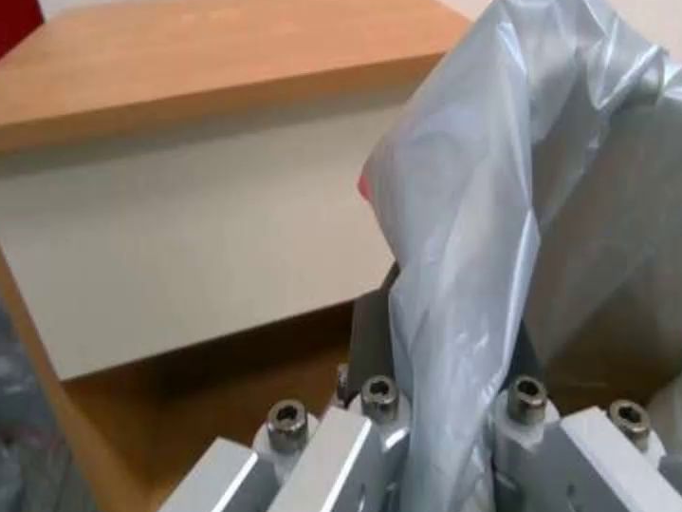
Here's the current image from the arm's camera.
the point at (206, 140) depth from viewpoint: 33.6 cm
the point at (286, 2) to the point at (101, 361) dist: 32.5 cm
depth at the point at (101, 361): 39.0 cm
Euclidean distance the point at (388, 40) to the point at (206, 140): 15.3 cm
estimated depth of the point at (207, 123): 33.1 cm
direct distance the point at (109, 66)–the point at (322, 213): 18.2 cm
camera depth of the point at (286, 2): 51.3 cm
